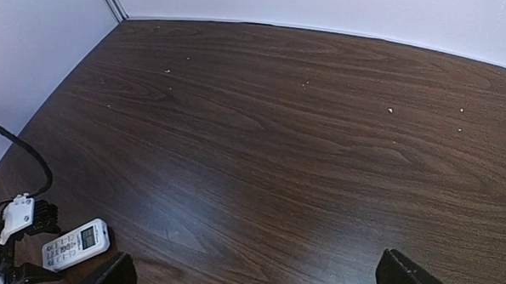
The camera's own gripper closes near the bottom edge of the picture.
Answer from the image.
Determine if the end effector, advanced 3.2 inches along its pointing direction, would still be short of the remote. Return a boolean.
True

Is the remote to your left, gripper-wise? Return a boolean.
True

